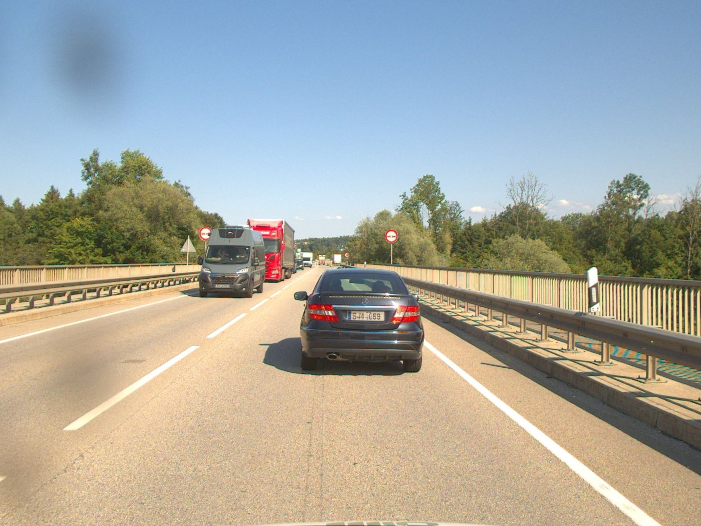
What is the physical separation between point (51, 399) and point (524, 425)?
4.96m

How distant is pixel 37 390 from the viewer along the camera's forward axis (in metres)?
7.94

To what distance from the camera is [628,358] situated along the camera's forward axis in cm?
976

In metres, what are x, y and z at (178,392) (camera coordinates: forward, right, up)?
(8.12, -1.97, -1.41)

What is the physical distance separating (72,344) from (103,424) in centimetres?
625

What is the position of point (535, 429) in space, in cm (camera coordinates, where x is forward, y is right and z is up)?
(649, 169, -145)

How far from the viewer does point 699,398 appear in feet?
23.2

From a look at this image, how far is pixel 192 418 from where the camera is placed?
6757 millimetres

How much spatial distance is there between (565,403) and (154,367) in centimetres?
559

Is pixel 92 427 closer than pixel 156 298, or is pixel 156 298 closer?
pixel 92 427

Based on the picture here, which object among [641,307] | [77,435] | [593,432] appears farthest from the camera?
[641,307]

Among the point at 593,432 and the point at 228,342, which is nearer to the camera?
the point at 593,432

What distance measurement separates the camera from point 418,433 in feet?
20.8

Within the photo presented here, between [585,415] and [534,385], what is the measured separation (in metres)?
1.72

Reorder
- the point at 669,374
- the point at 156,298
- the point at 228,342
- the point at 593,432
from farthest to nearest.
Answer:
the point at 156,298
the point at 228,342
the point at 669,374
the point at 593,432

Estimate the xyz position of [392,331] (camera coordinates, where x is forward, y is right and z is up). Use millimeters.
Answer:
(8662, 517, -800)

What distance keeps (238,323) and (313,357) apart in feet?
27.7

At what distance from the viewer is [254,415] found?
6982 mm

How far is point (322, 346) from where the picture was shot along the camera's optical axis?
28.1ft

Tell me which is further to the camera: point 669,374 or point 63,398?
point 669,374

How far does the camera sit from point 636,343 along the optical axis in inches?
309

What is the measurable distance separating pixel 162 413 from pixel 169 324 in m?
9.51

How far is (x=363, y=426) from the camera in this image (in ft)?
21.9
